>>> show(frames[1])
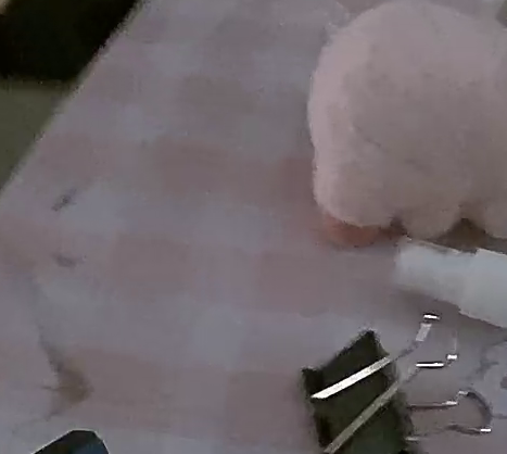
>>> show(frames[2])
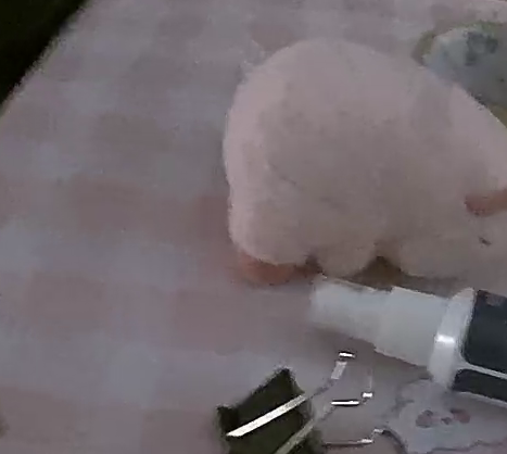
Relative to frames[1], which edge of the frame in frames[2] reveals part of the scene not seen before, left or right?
right
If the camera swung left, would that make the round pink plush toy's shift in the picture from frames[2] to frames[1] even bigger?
yes
